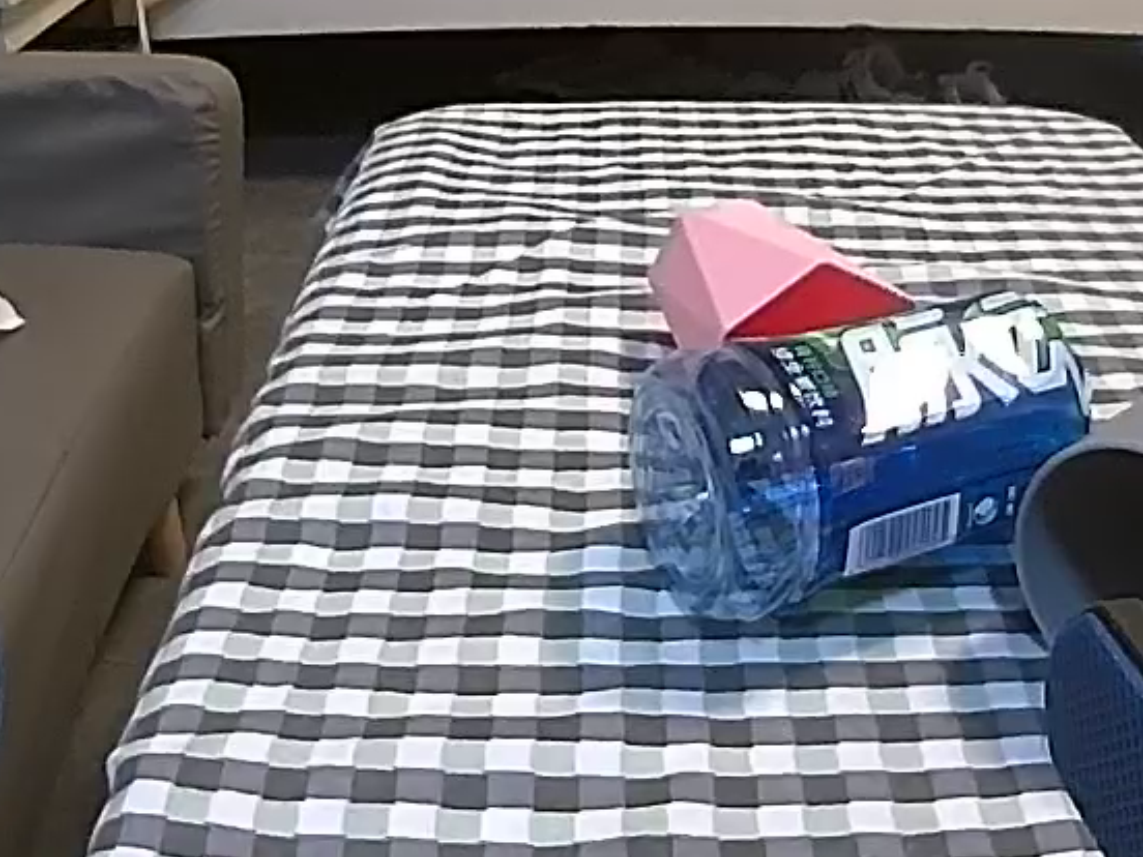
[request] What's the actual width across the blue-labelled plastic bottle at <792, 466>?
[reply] Probably around 6.0 centimeters.
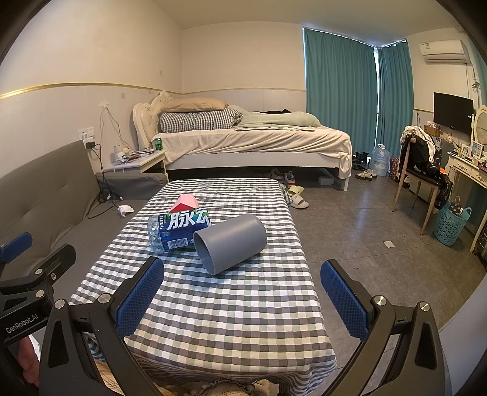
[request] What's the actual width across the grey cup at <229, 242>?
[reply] Probably around 6.7 centimeters.
